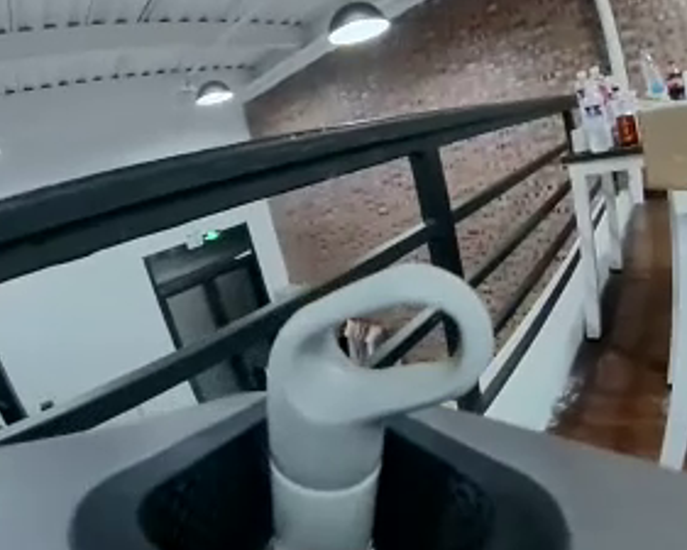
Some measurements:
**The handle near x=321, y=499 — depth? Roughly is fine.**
0.08 m.

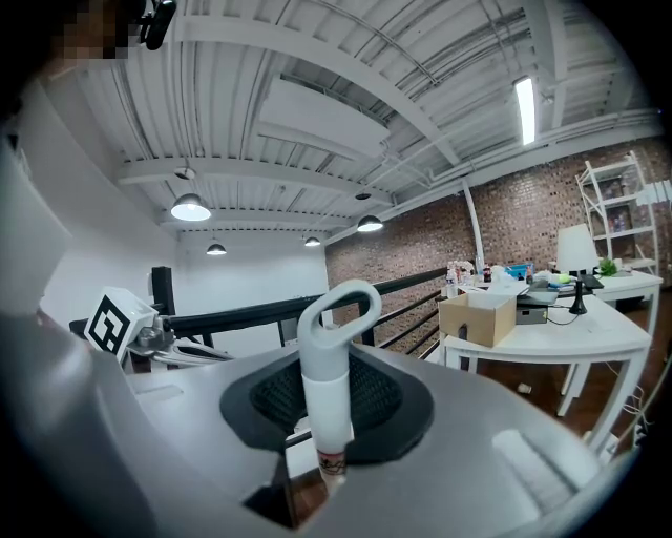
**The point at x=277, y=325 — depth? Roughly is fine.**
5.57 m.

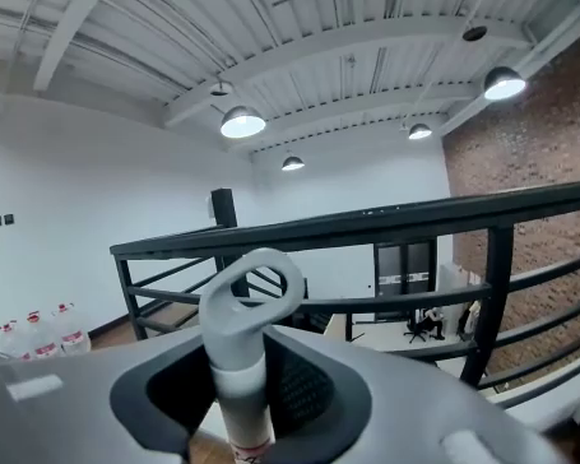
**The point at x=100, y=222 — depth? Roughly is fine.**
1.46 m.

